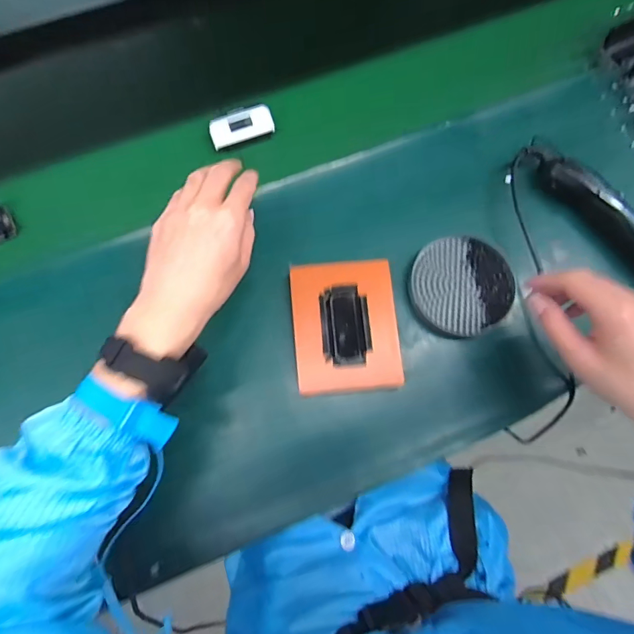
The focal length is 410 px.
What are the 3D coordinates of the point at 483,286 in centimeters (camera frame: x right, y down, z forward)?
(18.5, -3.4, 45.3)

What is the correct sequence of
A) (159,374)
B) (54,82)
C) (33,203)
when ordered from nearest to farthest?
(159,374) < (33,203) < (54,82)

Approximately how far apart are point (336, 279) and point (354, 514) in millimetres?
317

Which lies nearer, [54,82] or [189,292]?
[189,292]

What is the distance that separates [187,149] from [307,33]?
30.3 centimetres

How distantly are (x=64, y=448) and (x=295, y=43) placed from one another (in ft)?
2.08

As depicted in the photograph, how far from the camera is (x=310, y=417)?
462 mm

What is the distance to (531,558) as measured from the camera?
1.07 metres

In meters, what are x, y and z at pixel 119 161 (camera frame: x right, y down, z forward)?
(-0.228, -0.180, 0.471)

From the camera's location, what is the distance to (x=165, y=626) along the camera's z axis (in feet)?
1.40

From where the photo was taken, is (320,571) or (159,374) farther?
(320,571)

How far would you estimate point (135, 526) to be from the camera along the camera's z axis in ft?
1.33

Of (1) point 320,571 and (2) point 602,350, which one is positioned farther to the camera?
(1) point 320,571

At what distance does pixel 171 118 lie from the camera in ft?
2.21

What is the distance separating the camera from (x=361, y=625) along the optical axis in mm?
440

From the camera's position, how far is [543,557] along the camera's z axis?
1063 mm

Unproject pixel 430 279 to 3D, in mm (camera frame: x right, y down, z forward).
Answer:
(127, -42, 458)

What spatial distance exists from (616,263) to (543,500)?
2.742 feet

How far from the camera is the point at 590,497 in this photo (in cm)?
100.2

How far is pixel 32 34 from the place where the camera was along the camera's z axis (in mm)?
554

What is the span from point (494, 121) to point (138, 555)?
0.63m

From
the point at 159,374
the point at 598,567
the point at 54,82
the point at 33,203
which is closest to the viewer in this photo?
the point at 159,374

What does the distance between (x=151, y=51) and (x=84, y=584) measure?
68.7cm
